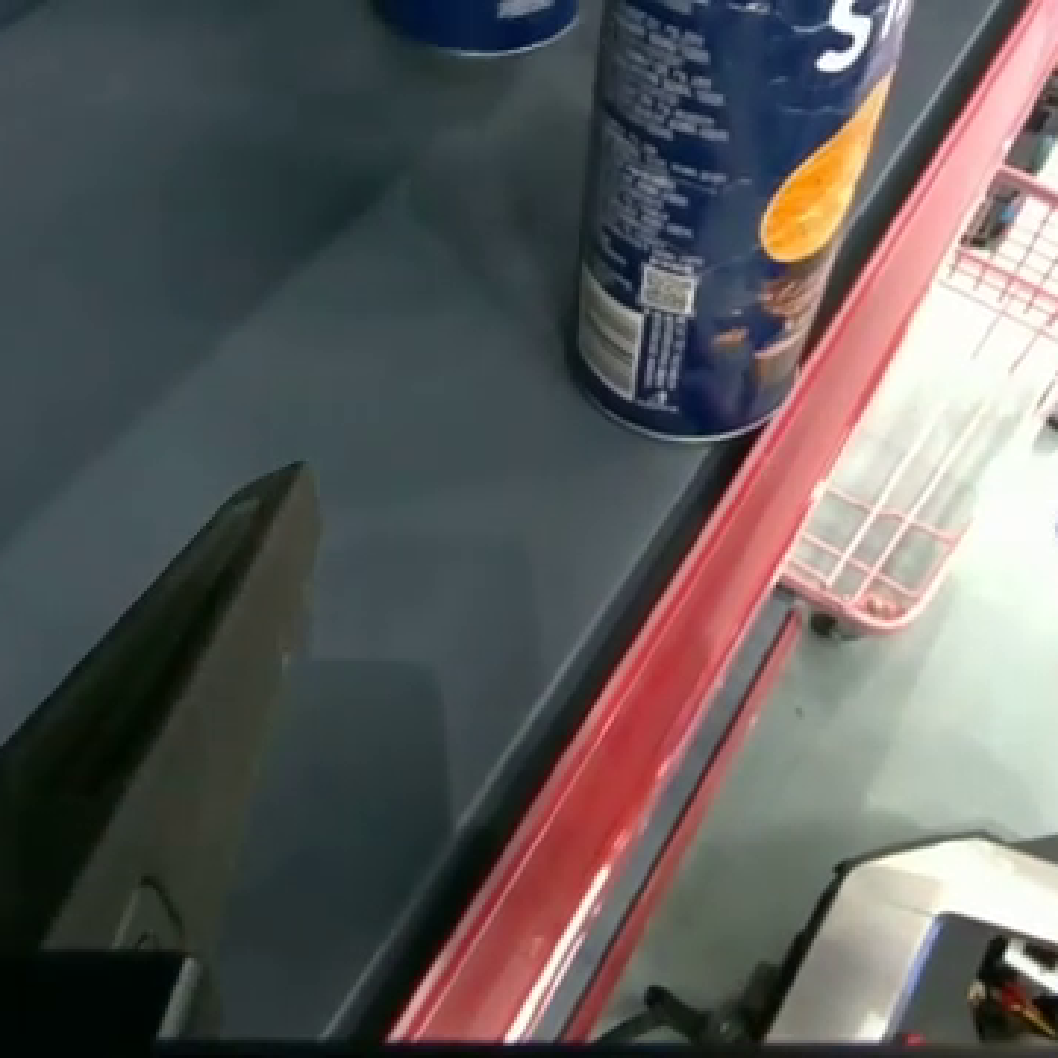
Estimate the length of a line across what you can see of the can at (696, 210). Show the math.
True size ≈ 6.0 cm
Opposite edges: (585, 199), (845, 225)
Size in pixels = √((845 − 585)² + (225 − 199)²) = 261 px
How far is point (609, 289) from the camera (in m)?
0.233
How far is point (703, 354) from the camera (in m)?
0.236
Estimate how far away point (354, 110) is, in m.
0.318
